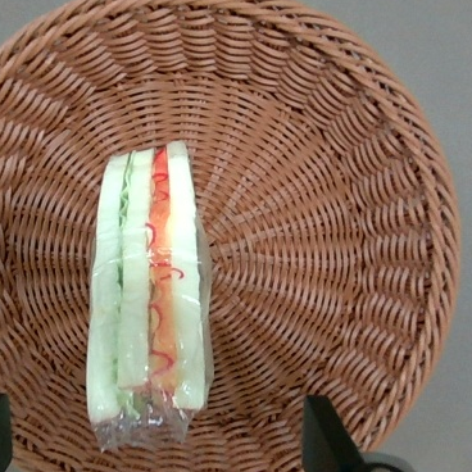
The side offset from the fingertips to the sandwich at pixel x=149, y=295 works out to 0.8 centimetres to the left.
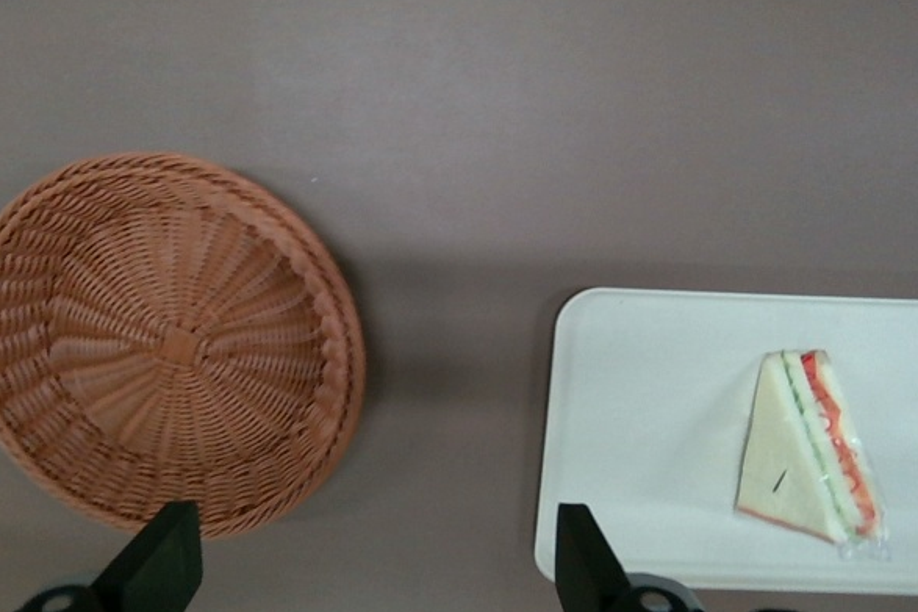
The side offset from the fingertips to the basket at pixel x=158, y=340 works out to 19.9 centimetres to the left.
